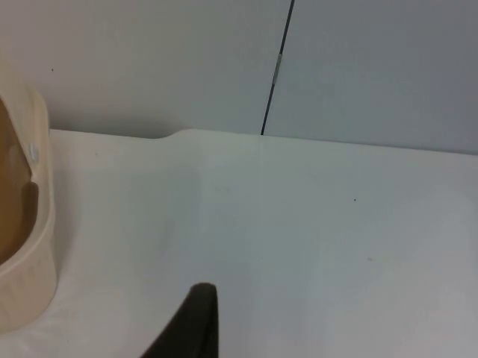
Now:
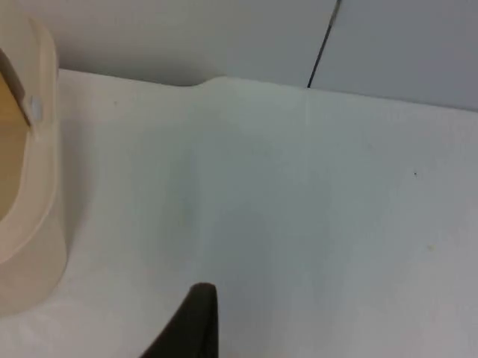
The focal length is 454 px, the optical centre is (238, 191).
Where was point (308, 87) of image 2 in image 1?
[262, 134]
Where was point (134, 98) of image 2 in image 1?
[114, 149]
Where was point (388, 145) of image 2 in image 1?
[331, 178]
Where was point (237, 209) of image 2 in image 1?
[204, 236]
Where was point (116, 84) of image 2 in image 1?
[97, 139]
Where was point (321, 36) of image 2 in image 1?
[267, 92]
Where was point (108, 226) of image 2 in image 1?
[93, 255]
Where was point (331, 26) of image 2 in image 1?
[274, 84]
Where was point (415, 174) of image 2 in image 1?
[355, 200]
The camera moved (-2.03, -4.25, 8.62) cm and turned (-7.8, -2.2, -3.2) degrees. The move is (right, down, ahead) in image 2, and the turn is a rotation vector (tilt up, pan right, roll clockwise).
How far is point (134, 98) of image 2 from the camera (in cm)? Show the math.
Match in image 1: (114, 149)
Lens distortion: small
Corrected for the turn = (114, 149) rotated by (7.8, 2.2, 3.2) degrees = (134, 80)
Shift in y = 80 - 98 = -18 px
Pixels from centre = 80 - 191 = -111 px
Depth = (focal length * move down - pixels from centre * move ahead) / shift = (454 * (-4.25) - (-111) * 8.62) / (-18) = (-1929.5 - (-956.82)) / (-18) = -972.68 / (-18) = 54.0 cm
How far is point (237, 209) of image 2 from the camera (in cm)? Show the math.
Match in image 1: (204, 236)
Lens distortion: small
Corrected for the turn = (204, 236) rotated by (7.8, 2.2, 3.2) degrees = (221, 173)
Shift in y = 173 - 209 = -36 px
Pixels from centre = 173 - 191 = -18 px
Depth = (focal length * move down - pixels from centre * move ahead) / shift = (454 * (-4.25) - (-18) * 8.62) / (-36) = (-1929.5 - (-155.16)) / (-36) = -1774.34 / (-36) = 49.3 cm
